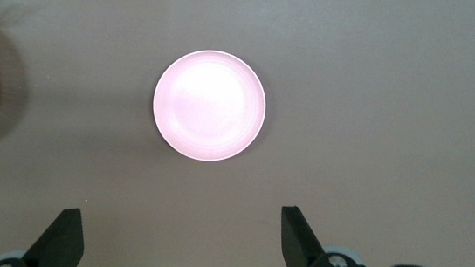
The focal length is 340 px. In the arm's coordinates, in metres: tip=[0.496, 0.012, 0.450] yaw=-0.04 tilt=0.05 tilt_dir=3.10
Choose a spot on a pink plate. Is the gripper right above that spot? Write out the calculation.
Pink plate: pixel (210, 106)
Going straight down, the gripper lands at: (209, 95)
Gap right in the image ≈ 0.004 m
Gap up in the image ≈ -0.019 m
Image right, in the arm's axes = (cos(yaw), sin(yaw)) = (cos(-0.04), sin(-0.04)) = (0.999, -0.040)
Image up, in the arm's axes = (-sin(yaw), cos(yaw)) = (0.040, 0.999)
Move = gap right × image right + gap up × image up = 0.004 × (0.999, -0.040) + (-0.019) × (0.040, 0.999) = (0.003, -0.019) m
Goal = tip + move = (0.496, 0.012) + (0.003, -0.019) = (0.499, -0.007) m
Distance to move = √(0.003² + (-0.019)²) = 0.019 m
Lined up (within 0.02 m)? 0.019 < 0.02, so yes
